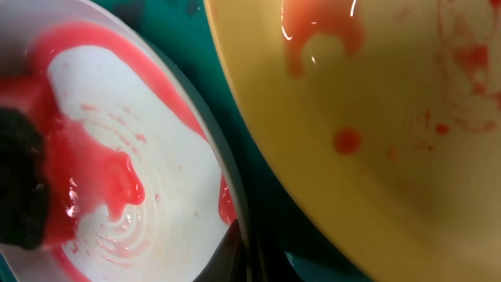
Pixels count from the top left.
Query: Someone who gets it right says the dark sponge is on which side of the gripper in the camera view, right or left? Format: JSON
Result: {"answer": "left"}
Query: Which direction of camera yaw, left or right, would bring the dark sponge closer to the middle of the image? Format: JSON
Result: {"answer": "left"}
